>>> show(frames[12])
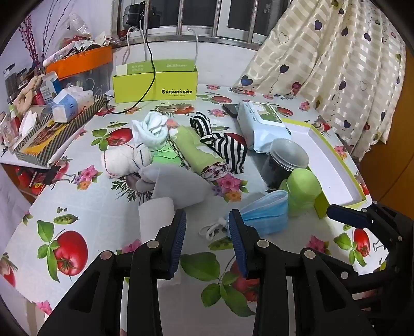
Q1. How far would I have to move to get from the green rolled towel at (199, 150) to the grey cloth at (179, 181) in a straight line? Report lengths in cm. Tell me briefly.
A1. roughly 7.0 cm

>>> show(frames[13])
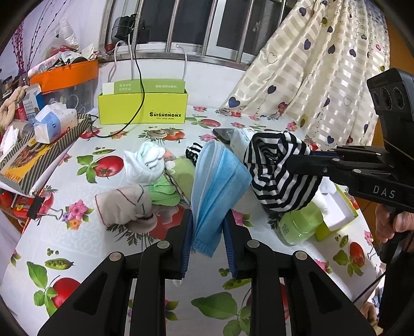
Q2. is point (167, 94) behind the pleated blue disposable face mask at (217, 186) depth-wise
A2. Yes

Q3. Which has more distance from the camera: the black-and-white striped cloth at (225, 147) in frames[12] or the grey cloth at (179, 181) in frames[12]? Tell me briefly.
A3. I think the black-and-white striped cloth.

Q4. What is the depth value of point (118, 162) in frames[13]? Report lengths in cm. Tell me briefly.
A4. The depth is 28.1 cm.

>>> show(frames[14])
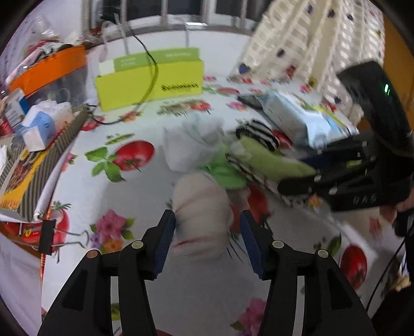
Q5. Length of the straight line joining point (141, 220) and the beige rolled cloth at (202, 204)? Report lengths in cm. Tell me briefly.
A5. Straight line: 7.6 cm.

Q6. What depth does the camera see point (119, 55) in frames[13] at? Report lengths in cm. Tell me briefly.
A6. It's roughly 42.3 cm from the lens.

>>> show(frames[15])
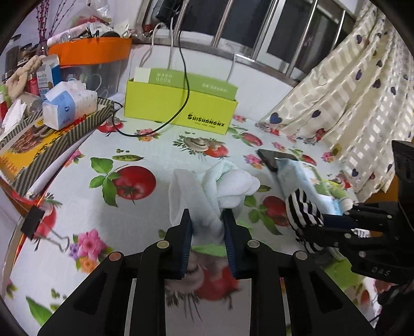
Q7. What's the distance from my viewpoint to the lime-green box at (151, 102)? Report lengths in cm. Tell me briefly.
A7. The depth is 33.0 cm.

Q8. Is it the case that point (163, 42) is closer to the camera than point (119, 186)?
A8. No

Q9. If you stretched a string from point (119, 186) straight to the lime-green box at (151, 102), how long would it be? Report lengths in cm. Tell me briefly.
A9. Best guess: 22.4 cm.

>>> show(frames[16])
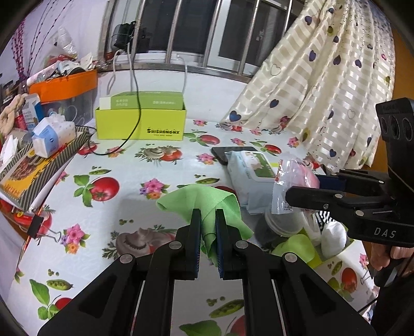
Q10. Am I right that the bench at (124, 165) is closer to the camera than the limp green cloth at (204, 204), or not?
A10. No

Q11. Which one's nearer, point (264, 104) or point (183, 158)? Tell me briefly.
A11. Point (183, 158) is closer to the camera.

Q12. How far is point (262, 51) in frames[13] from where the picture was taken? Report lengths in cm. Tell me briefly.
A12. Somewhere near 46.1 cm.

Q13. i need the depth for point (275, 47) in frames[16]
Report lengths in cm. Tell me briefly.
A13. It's about 41.1 cm away.

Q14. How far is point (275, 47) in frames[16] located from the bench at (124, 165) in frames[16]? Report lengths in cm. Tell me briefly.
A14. Just about 64.2 cm.

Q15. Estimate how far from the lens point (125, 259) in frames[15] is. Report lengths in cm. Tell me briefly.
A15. I'd say 6.8 cm.

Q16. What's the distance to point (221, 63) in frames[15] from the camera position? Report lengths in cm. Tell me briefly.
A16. Approximately 43.0 cm.

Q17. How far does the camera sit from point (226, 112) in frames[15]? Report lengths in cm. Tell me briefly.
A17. 36.2 cm or so.

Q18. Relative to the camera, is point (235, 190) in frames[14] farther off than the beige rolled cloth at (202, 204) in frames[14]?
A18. Yes

